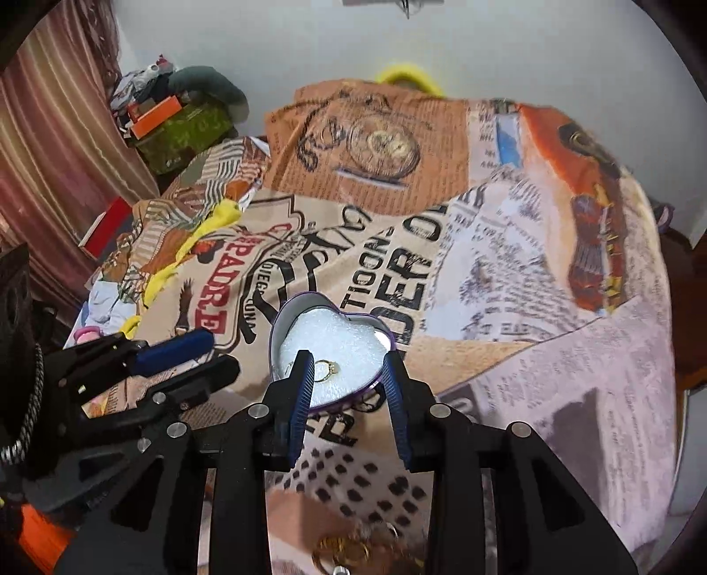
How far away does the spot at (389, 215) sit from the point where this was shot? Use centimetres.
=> Around 39 centimetres.
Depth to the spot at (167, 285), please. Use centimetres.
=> Around 31 centimetres.
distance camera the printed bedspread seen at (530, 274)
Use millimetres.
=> Around 227 millimetres.
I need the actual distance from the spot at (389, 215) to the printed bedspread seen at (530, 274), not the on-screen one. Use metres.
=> Around 0.22 metres.
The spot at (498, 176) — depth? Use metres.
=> Around 0.31 metres.
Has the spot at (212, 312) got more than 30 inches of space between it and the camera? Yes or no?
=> No.
